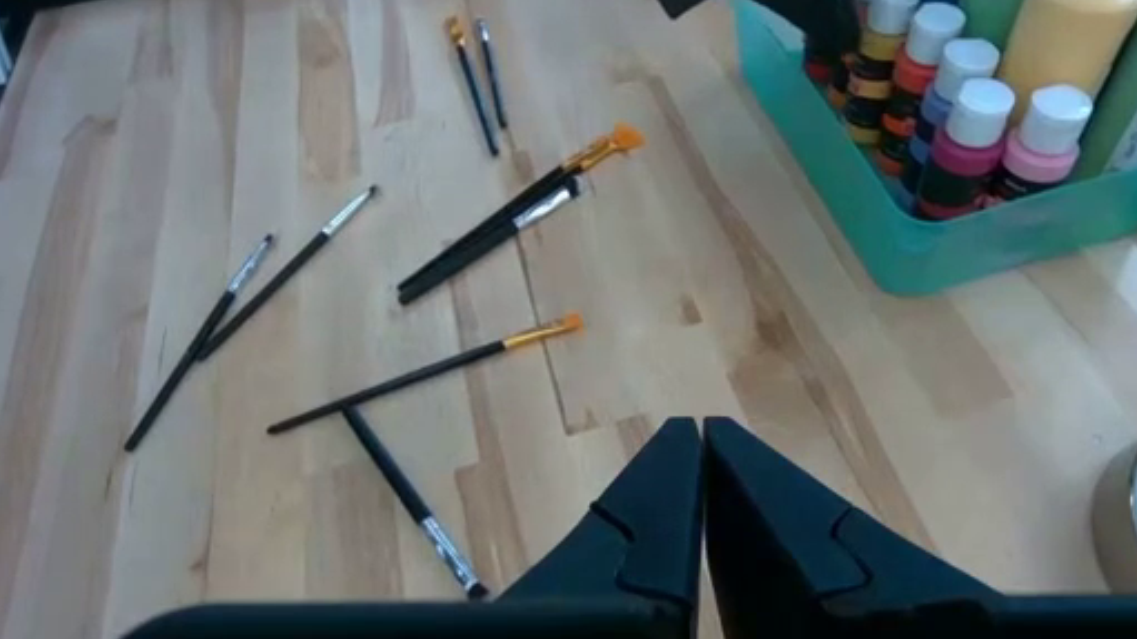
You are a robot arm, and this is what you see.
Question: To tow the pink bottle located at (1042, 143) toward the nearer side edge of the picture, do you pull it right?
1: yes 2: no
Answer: 1: yes

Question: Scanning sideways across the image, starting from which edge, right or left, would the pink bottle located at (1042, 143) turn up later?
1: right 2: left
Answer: 2: left

